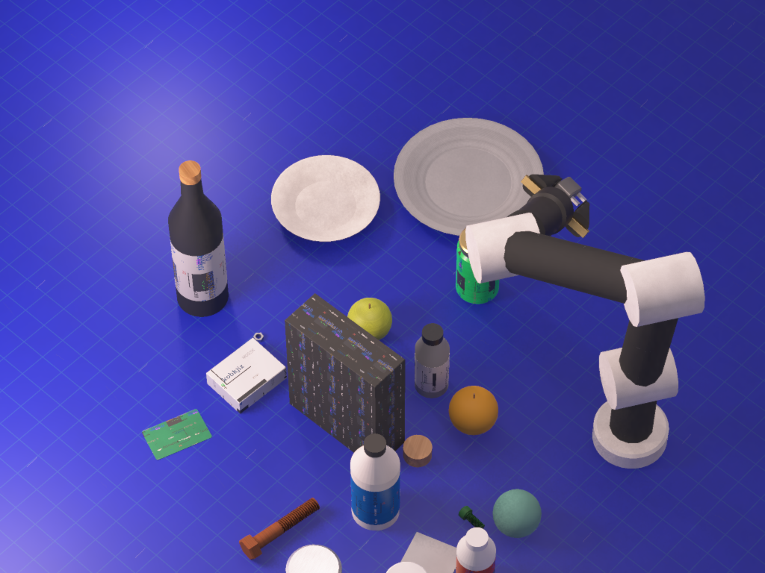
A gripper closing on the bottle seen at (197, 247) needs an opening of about 0.07 meters.
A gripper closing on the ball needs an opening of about 0.07 meters.
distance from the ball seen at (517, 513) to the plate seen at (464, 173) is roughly 0.64 meters
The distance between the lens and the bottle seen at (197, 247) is 3.67 meters.
